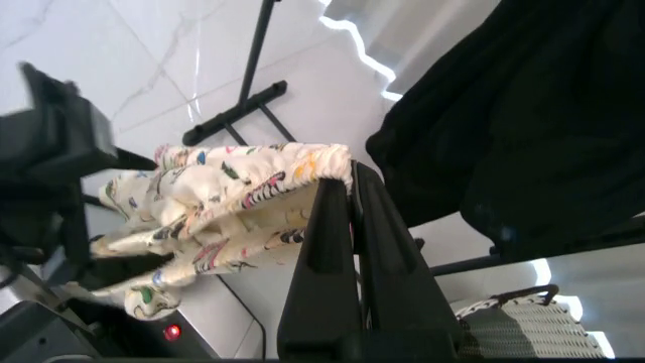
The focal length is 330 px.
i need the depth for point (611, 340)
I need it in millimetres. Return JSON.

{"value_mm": 1139}

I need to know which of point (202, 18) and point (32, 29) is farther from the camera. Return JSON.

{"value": "point (202, 18)"}

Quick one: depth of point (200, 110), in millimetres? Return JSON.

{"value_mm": 1013}

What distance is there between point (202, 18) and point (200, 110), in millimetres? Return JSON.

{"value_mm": 365}

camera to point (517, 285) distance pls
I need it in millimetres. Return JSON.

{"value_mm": 1203}

